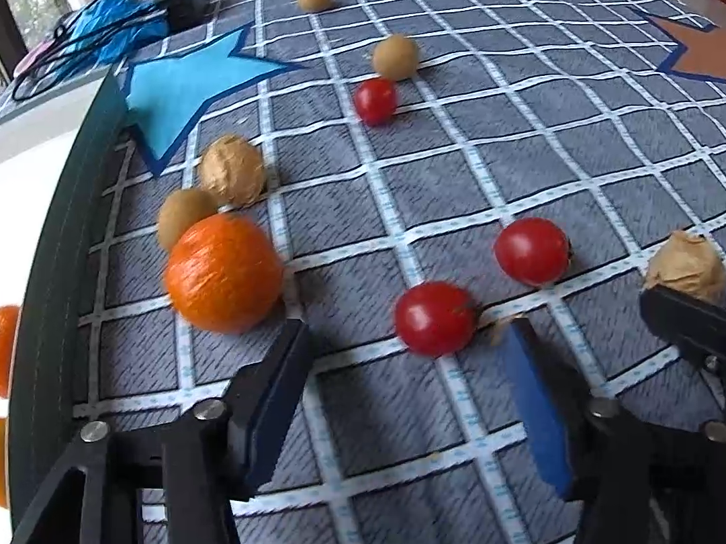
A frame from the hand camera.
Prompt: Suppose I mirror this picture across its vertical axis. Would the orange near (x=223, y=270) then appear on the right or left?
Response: right

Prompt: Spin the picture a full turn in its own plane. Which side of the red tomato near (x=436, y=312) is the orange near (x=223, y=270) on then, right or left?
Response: left

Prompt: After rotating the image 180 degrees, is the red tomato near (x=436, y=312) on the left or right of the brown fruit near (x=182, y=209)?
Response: left

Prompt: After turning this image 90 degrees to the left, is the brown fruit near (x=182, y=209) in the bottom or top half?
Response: bottom

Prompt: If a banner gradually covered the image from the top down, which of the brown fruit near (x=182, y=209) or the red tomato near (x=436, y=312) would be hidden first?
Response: the brown fruit

